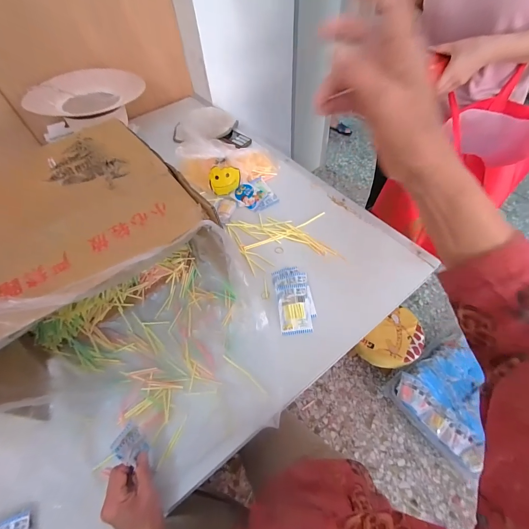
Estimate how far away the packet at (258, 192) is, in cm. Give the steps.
Opposite edges: (242, 182), (265, 209)
True size ~ 9.7 cm
Apparent size = sqrt((265 - 242)**2 + (209 - 182)**2) = 35 px
Focal length ~ 280 px
Distance from the camera = focal length * true size / apparent size = 280 * 9.7 / 35 = 77.6 cm
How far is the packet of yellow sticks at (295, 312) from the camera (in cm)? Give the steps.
Opposite edges: (291, 285), (297, 334)
True size ~ 10.3 cm
Apparent size = sqrt((297 - 291)**2 + (334 - 285)**2) = 49 px
Distance from the camera = focal length * true size / apparent size = 280 * 10.3 / 49 = 58.9 cm
